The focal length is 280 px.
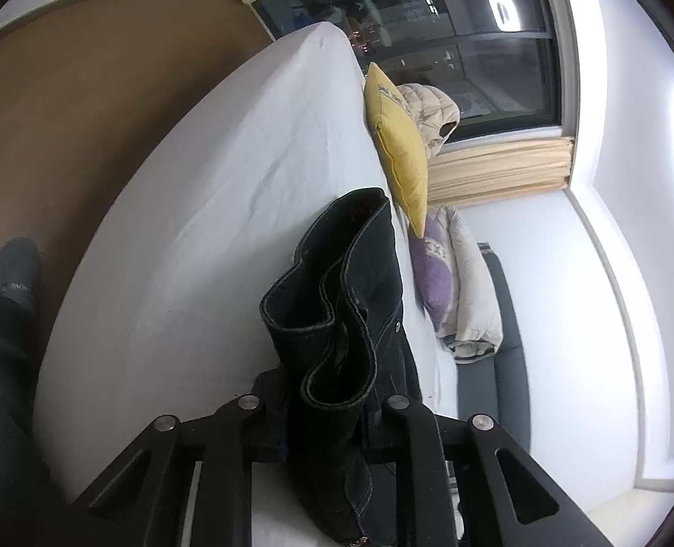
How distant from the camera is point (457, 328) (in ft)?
5.404

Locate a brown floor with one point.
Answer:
[82, 121]

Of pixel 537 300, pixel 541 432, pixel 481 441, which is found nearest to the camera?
pixel 481 441

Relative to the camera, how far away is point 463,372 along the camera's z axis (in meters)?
1.947

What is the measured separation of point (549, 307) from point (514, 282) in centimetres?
43.4

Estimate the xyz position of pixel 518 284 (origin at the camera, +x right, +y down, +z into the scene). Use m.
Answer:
(1.735, 0.097, 2.259)

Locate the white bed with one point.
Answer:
(223, 222)

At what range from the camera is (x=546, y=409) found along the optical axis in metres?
1.612

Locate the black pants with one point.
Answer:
(349, 329)

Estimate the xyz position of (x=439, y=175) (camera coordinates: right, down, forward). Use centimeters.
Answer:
(103.9, -98.4, 256.1)

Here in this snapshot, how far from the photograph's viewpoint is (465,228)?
195.2 cm

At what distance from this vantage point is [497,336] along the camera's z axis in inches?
69.37

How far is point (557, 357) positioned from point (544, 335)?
0.792 ft

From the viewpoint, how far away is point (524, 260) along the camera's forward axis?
92.18 inches

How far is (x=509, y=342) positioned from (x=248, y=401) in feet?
8.107

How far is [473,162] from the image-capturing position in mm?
2409

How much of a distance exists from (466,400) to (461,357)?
0.345 metres

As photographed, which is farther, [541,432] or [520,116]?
[520,116]

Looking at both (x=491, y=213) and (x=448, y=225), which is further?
(x=491, y=213)

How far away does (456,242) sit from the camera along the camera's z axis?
186.5 cm
